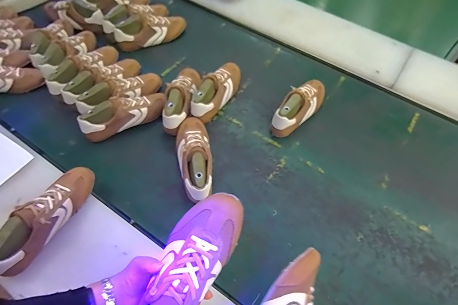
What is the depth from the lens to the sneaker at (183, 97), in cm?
84.4
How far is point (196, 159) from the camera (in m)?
0.682
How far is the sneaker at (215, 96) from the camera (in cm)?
87.1
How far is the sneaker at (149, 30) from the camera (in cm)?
100.2
